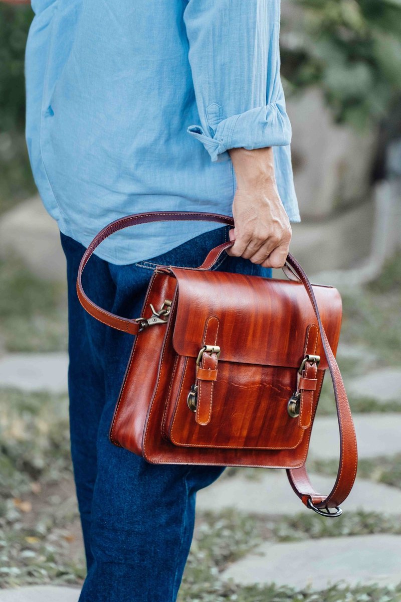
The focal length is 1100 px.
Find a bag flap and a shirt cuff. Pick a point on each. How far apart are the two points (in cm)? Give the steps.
Bag flap: at (252, 316), depth ≈ 158.2 cm
Shirt cuff: at (247, 131), depth ≈ 149.5 cm
Offset in the image plane ≈ 25.3 cm
Depth offset = 158.2 - 149.5 = 8.7 cm
Distance = √(offset in the image plane² + depth offset²) = √(25.3² + 8.7²) = 26.8 cm
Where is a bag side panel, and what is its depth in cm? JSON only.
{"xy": [141, 372], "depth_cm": 156.0}
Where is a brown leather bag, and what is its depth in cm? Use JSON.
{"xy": [231, 368], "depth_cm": 157.7}
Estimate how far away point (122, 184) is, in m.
1.58
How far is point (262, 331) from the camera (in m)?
1.59
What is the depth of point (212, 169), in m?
1.58
